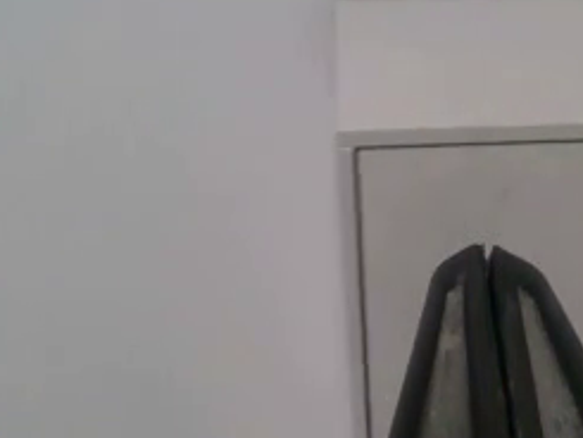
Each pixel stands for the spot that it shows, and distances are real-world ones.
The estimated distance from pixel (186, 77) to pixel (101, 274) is 20 centimeters.
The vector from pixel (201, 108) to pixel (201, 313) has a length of 20 centimeters.
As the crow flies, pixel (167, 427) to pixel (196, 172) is 29 centimeters.
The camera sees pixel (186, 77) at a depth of 63 centimeters.
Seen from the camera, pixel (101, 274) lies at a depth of 73 centimeters.
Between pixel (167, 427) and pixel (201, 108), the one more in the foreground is pixel (201, 108).
